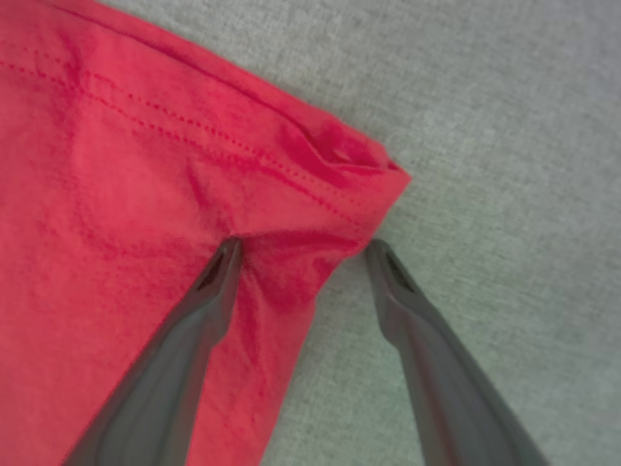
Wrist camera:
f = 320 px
The spot at pixel x=391, y=52 appears at a camera distance of 9 cm.
The spot at pixel x=178, y=52 has a depth from the camera of 9 cm.
The spot at pixel x=454, y=45 lies at roughly 9 cm from the camera.
The spot at pixel x=416, y=129 has a depth from the camera of 9 cm.
The distance from the camera to the spot at pixel x=432, y=181 comes out to 9 cm.
